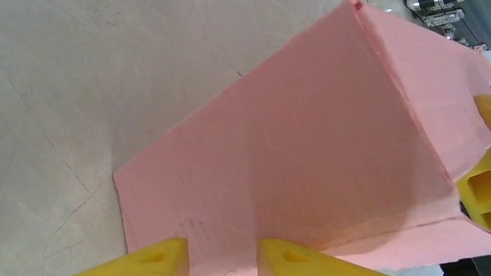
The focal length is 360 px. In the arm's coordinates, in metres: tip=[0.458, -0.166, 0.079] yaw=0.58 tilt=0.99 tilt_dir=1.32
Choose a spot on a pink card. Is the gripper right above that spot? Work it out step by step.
Pink card: at (335, 150)
Where the gripper would land: (106, 234)
Error right in the picture ≈ 0.000 m
Error up in the picture ≈ 0.026 m
Picture right, in the arm's axes = (cos(yaw), sin(yaw)) = (cos(0.58), sin(0.58)) = (0.836, 0.548)
Picture up, in the arm's axes = (-sin(yaw), cos(yaw)) = (-0.548, 0.836)
Move = error right * picture right + error up * picture up = 0.000 * (0.836, 0.548) + 0.026 * (-0.548, 0.836) = (-0.014, 0.022) m
New position = tip + move = (0.458, -0.166) + (-0.014, 0.022) = (0.444, -0.144) m
Length of the move = sqrt((-0.014)^2 + 0.022^2) = 0.026 m
Lined up (within 0.02 m)? 0.026 >= 0.02, so no
